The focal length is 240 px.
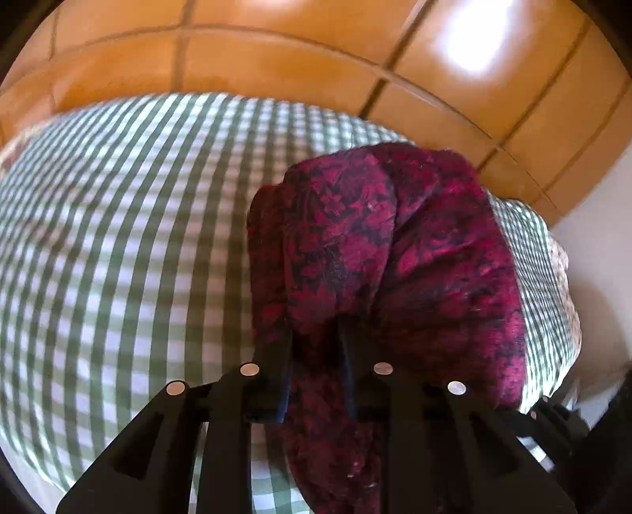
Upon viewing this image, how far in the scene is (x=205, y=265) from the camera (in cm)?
19.4

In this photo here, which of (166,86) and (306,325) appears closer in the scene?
(306,325)

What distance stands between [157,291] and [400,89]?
0.54 meters

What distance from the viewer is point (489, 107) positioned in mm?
382

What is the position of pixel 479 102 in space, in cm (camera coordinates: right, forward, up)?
(39.2, 37.8, 37.8)

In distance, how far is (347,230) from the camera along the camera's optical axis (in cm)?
11.7

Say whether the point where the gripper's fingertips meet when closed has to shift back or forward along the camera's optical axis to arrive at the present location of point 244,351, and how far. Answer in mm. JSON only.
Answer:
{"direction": "forward", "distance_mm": 38}

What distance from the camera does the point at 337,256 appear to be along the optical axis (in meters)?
0.12

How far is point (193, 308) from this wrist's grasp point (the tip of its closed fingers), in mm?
103

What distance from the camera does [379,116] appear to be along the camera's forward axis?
0.45 metres

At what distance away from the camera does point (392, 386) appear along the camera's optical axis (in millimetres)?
66

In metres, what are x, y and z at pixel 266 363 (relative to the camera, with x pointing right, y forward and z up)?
(-0.017, 0.082, -0.037)

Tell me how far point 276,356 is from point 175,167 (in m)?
0.26

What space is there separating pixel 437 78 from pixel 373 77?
14.4 cm

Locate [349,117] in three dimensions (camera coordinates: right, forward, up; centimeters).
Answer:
(7.0, 41.4, 28.6)

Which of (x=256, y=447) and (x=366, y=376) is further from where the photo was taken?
(x=256, y=447)

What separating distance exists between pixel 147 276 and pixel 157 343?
5.9 cm

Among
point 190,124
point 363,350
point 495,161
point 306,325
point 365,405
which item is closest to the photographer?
point 365,405

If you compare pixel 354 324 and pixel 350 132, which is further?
pixel 350 132

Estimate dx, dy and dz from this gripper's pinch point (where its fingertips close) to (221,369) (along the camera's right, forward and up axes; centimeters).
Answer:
(-6.7, 2.5, -4.3)

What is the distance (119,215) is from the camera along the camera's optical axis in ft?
0.60

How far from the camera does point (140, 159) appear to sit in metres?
0.23

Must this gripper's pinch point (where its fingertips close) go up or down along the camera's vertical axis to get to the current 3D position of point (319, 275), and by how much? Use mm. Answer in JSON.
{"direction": "up", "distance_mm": 29}

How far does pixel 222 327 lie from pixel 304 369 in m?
0.09

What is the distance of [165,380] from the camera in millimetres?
135

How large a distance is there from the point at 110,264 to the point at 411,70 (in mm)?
572

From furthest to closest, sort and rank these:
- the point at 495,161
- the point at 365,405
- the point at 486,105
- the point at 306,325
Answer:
the point at 495,161 > the point at 486,105 > the point at 306,325 > the point at 365,405
